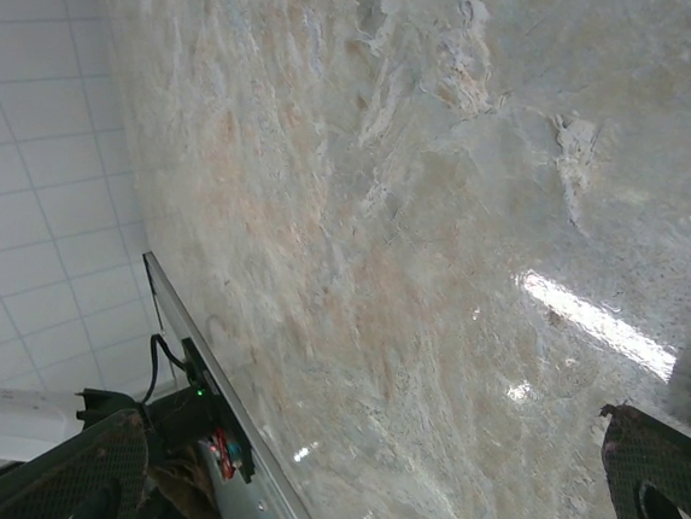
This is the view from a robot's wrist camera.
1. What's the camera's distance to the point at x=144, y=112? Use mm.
Somewhere near 469 mm.
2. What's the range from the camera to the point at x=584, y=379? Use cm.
Depth: 11.0 cm.
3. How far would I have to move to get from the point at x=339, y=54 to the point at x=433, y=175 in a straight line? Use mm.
I get 57 mm.
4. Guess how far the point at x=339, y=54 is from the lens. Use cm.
16.0 cm from the camera.
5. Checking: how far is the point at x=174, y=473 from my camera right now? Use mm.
924 mm or so.
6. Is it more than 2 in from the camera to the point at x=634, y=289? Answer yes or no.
yes
